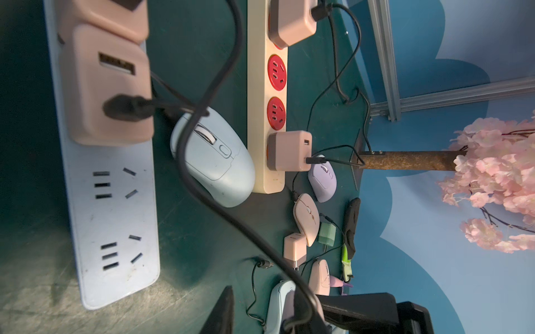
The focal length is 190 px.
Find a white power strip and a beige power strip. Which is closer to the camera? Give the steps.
White power strip: pixel (108, 174), depth ≈ 11.3 cm
Beige power strip: pixel (262, 49), depth ≈ 20.6 cm
Depths: 11.3 < 20.6
Closer: white power strip
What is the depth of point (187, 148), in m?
0.153
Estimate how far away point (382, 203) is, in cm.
68.5
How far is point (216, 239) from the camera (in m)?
0.209
